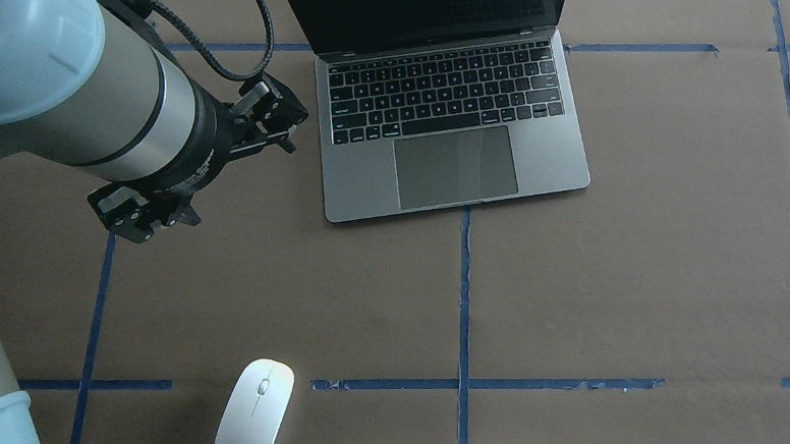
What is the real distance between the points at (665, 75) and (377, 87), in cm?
35.8
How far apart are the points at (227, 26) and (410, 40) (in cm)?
23.4
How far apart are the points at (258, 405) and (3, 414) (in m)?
0.44
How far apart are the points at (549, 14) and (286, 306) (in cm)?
46.9
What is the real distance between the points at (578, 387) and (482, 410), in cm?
10.6
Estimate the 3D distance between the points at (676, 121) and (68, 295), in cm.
72.3
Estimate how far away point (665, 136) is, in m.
0.86
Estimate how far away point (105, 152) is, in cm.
34.8
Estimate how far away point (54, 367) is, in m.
0.76
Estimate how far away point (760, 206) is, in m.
0.83
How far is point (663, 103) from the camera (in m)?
0.87
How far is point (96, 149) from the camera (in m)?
0.34
